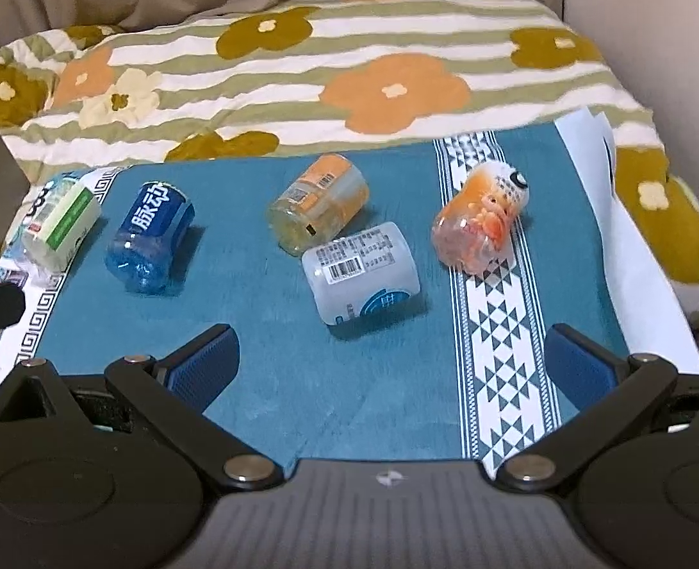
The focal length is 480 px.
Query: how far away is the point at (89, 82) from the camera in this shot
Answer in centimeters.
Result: 111.9cm
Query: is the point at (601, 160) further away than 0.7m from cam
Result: no
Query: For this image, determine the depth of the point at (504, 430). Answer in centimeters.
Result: 30.8cm
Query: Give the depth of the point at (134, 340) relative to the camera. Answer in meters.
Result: 0.392m
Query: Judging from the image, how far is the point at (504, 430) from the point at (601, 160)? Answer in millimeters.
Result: 275mm
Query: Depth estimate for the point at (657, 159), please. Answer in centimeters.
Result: 57.7cm
